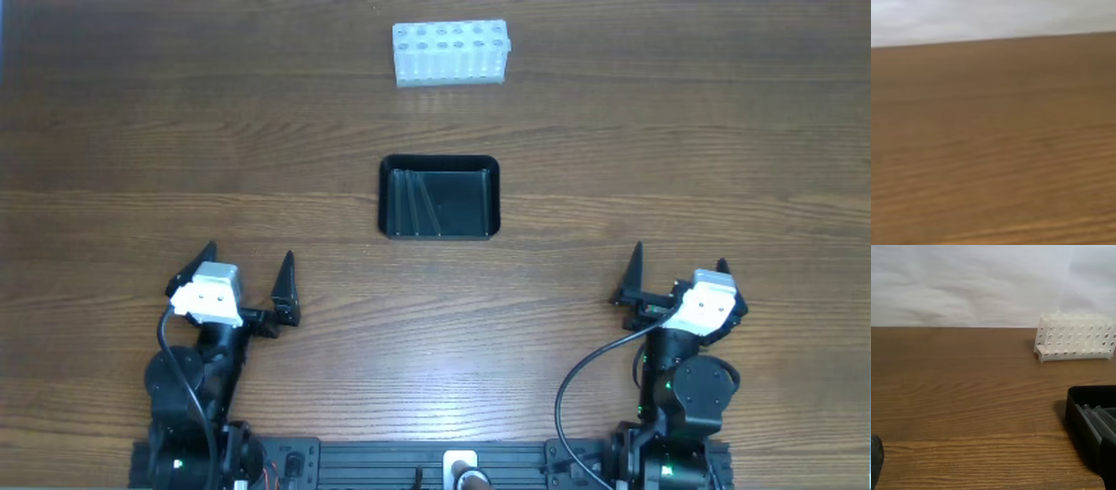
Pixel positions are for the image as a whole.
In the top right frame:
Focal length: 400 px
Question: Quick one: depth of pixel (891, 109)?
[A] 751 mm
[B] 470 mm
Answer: [B]

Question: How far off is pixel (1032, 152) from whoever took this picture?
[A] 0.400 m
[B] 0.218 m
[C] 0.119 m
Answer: [A]

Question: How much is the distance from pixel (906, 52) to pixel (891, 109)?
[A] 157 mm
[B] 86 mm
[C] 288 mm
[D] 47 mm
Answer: [A]

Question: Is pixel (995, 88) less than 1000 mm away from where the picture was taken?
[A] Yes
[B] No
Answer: [A]

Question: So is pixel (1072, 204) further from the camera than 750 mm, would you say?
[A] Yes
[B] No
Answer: [B]

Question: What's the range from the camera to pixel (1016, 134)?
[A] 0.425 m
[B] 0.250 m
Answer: [A]

